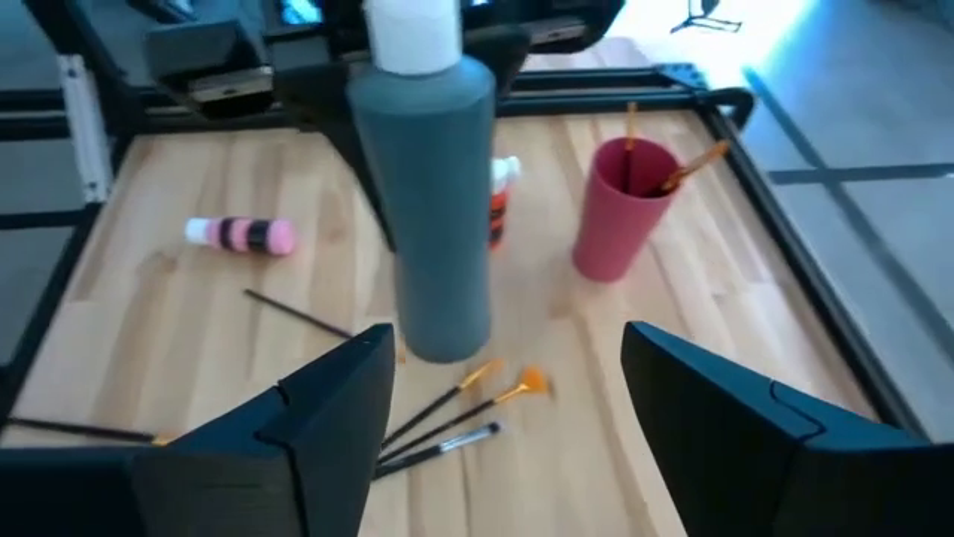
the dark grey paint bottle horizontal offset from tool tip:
Left by 2.6 cm
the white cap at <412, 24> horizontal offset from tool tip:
Left by 2.8 cm
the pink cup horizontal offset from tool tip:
Right by 11.0 cm
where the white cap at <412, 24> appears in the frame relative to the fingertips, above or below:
Above
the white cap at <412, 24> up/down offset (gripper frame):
Up by 7.1 cm
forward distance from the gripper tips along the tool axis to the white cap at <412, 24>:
5.7 cm
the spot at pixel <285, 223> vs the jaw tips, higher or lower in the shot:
Higher
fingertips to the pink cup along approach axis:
29.0 cm
